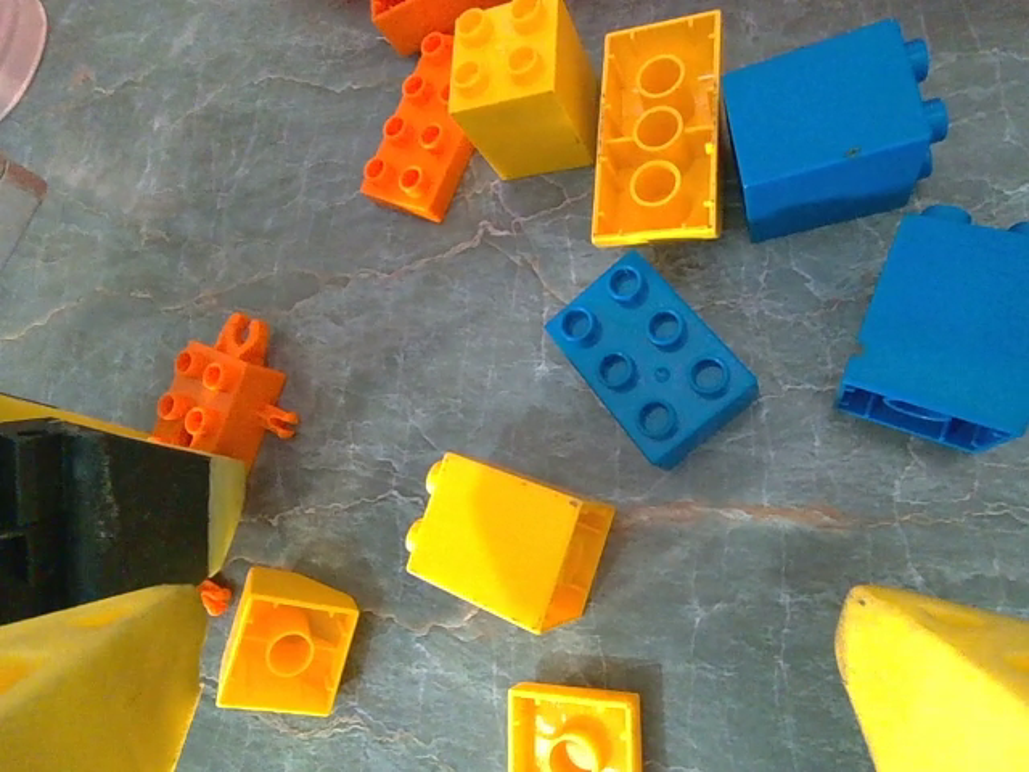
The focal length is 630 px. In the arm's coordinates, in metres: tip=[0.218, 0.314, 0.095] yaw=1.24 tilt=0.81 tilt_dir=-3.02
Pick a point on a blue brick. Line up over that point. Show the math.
Blue brick: at (669, 381)
Spot straight below the gripper: (650, 585)
Error right in the picture ≈ 0.013 m
Error up in the picture ≈ 0.049 m
Picture right, in the arm's axes = (cos(yaw), sin(yaw)) = (cos(1.24), sin(1.24)) = (0.325, 0.946)
Picture up, in the arm's axes = (-sin(yaw), cos(yaw)) = (-0.946, 0.325)
Move = error right × picture right + error up × picture up = 0.013 × (0.325, 0.946) + 0.049 × (-0.946, 0.325) = (-0.042, 0.028) m
Target = tip + move = (0.218, 0.314) + (-0.042, 0.028) = (0.176, 0.342) m
Distance to move = √((-0.042)² + 0.028²) = 0.050 m
Already lined up (within 0.02 m)? 0.050 ≥ 0.02, so no
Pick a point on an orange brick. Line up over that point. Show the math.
Orange brick: at (412, 176)
Spot straight below the gripper: (650, 585)
Error right in the picture ≈ -0.069 m
Error up in the picture ≈ 0.130 m
Picture right, in the arm's axes = (cos(yaw), sin(yaw)) = (cos(1.24), sin(1.24)) = (0.325, 0.946)
Picture up, in the arm's axes = (-sin(yaw), cos(yaw)) = (-0.946, 0.325)
Move = error right × picture right + error up × picture up = -0.069 × (0.325, 0.946) + 0.130 × (-0.946, 0.325) = (-0.145, -0.023) m
Target = tip + move = (0.218, 0.314) + (-0.145, -0.023) = (0.073, 0.291) m
Distance to move = √((-0.145)² + (-0.023)²) = 0.147 m
Already lined up (within 0.02 m)? 0.147 ≥ 0.02, so no
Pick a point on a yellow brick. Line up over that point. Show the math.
Yellow brick: at (508, 542)
Spot straight below the gripper: (650, 585)
Error right in the picture ≈ -0.025 m
Error up in the picture ≈ 0.011 m
Picture right, in the arm's axes = (cos(yaw), sin(yaw)) = (cos(1.24), sin(1.24)) = (0.325, 0.946)
Picture up, in the arm's axes = (-sin(yaw), cos(yaw)) = (-0.946, 0.325)
Move = error right × picture right + error up × picture up = -0.025 × (0.325, 0.946) + 0.011 × (-0.946, 0.325) = (-0.019, -0.020) m
Target = tip + move = (0.218, 0.314) + (-0.019, -0.020) = (0.199, 0.294) m
Distance to move = √((-0.019)² + (-0.020)²) = 0.028 m
Already lined up (within 0.02 m)? 0.028 ≥ 0.02, so no
